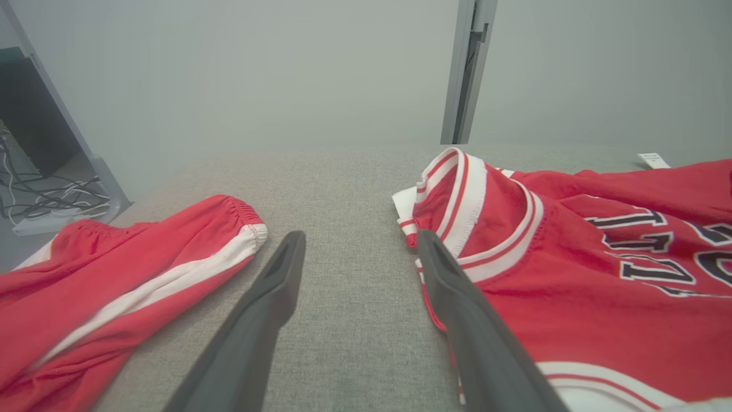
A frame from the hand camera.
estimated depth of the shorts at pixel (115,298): 16.8 centimeters
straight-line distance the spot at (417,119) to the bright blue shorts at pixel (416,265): no bright blue shorts visible
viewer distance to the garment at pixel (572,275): 18.0 centimeters
